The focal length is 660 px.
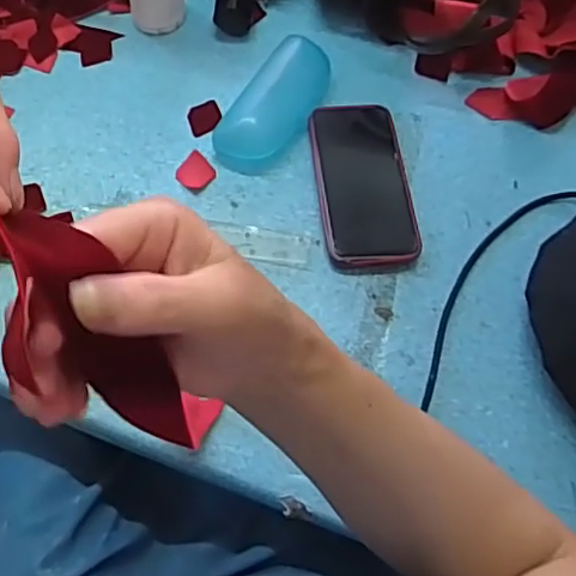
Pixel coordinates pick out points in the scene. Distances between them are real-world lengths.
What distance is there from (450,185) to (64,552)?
467 millimetres

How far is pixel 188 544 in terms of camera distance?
0.61 meters

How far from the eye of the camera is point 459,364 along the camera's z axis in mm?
570

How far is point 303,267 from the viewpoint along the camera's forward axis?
1.933 feet

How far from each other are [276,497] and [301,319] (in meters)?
0.26

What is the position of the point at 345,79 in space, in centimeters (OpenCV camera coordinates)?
(5.4, -21.3, 66.5)

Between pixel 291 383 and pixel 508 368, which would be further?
pixel 508 368

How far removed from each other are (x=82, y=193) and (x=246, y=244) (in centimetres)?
16.6

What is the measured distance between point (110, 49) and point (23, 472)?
1.416ft

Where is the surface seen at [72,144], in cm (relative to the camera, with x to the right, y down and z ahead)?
(-21.6, -14.4, 62.3)

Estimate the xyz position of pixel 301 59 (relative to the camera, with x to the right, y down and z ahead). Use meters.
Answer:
(0.010, -0.227, 0.640)

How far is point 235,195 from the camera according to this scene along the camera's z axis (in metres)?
0.61

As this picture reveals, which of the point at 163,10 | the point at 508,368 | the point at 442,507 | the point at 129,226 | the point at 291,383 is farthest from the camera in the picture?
the point at 163,10

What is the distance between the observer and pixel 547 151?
25.79 inches

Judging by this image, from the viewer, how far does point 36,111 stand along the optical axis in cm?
63.4

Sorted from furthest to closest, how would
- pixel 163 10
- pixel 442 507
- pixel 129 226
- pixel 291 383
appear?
pixel 163 10 → pixel 442 507 → pixel 291 383 → pixel 129 226

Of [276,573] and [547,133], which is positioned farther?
[547,133]

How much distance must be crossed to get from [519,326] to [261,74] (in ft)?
1.05

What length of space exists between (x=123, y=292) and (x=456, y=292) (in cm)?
40.8

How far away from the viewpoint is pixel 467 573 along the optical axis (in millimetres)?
386

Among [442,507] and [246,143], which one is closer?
[442,507]

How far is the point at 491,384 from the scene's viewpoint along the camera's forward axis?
1.857 ft

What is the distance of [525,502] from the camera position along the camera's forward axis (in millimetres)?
410
